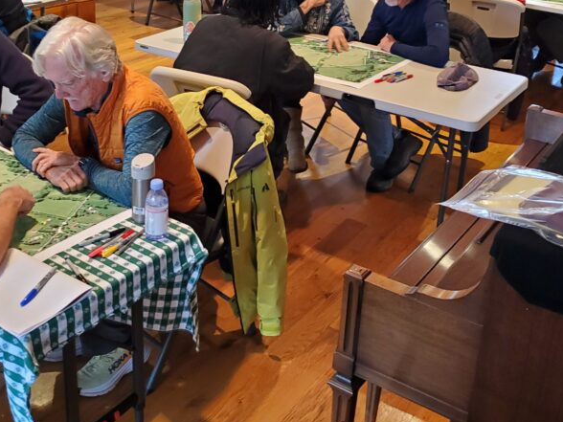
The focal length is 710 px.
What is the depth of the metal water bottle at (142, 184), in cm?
170.0
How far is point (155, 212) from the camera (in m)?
1.646
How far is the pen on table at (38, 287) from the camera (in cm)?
144.1
